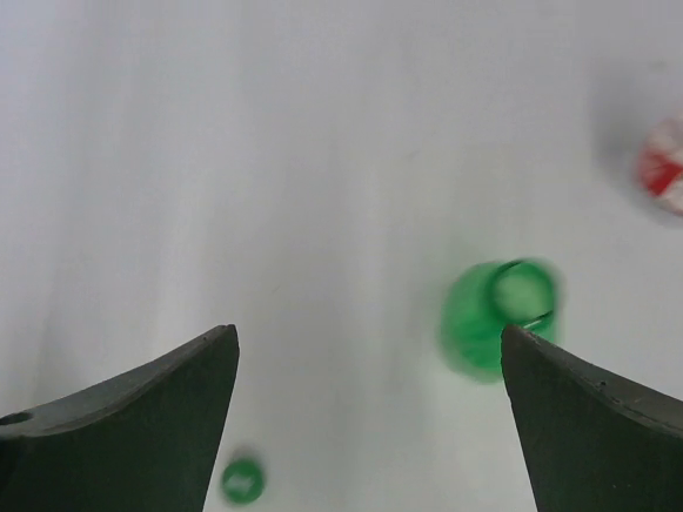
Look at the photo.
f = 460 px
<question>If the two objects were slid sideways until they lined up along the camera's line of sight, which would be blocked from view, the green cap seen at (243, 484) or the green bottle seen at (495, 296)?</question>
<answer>the green cap</answer>
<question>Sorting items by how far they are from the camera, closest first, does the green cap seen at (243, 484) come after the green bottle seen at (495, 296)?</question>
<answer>yes</answer>
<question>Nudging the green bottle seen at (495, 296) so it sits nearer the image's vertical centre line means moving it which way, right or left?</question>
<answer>left</answer>
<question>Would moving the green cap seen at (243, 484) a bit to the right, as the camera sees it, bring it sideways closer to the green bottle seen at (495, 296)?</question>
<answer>yes</answer>
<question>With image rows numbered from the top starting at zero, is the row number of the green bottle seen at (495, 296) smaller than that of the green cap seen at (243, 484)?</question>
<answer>yes</answer>
